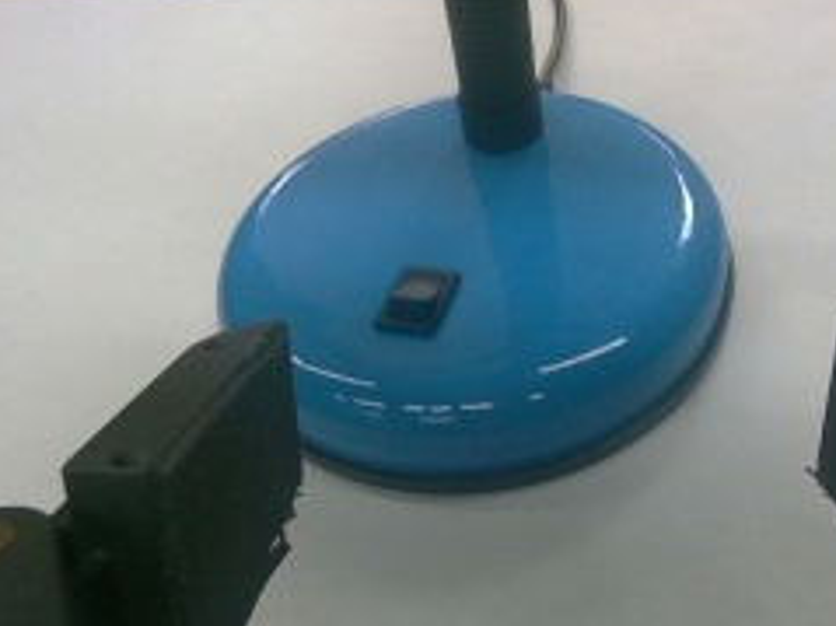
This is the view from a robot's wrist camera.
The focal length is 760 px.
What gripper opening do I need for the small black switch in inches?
0.6 inches wide.

